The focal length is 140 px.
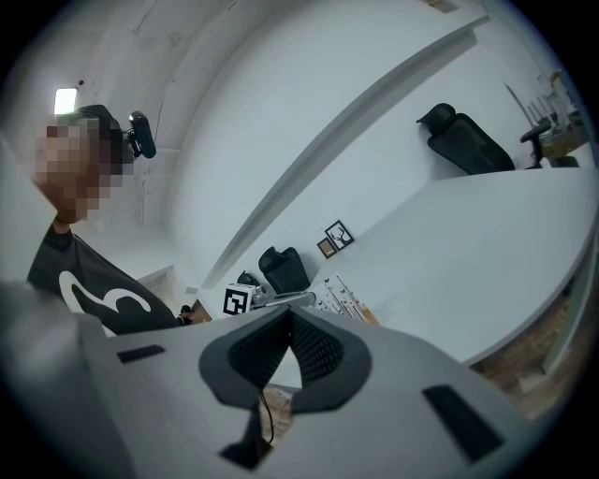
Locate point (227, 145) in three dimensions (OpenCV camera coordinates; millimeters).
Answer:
(-647, -873, 1105)

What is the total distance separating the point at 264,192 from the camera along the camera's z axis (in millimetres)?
1075

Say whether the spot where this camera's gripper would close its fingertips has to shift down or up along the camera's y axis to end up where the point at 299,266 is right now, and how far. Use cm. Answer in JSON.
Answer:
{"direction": "down", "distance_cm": 16.4}

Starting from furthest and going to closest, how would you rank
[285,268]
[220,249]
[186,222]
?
[186,222] → [220,249] → [285,268]

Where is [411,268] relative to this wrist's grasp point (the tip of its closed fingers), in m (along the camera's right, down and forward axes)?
(0.306, 0.023, 0.204)

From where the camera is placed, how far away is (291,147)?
88.8 cm

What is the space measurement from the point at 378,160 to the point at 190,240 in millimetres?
2417

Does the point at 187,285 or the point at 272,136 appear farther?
the point at 187,285

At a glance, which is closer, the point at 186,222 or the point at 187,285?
the point at 186,222

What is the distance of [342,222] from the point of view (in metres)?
1.032

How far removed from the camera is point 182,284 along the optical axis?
6.667 feet

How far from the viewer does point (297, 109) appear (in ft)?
2.602

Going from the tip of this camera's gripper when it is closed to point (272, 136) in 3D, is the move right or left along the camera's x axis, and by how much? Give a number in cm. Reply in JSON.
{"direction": "left", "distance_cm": 17.6}

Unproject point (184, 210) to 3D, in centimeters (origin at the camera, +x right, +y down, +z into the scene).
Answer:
(-159.0, -41.0, 168.0)

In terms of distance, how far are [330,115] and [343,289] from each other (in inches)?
39.44

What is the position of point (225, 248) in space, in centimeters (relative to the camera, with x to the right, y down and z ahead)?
(-80.1, 10.4, 147.2)

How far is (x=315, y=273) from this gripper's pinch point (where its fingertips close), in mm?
1178

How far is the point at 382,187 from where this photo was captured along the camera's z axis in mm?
849

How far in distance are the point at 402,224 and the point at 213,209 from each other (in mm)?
1640

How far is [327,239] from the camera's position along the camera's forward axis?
1.106 meters

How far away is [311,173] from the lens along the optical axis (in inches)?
40.52

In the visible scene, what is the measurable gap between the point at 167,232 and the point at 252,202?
2.392m

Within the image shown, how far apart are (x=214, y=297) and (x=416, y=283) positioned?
9.342 feet

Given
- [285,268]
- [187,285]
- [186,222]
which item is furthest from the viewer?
[187,285]

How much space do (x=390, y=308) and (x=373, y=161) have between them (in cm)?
93.5

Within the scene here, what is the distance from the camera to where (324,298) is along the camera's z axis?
0.284 metres

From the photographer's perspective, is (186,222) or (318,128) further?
(186,222)
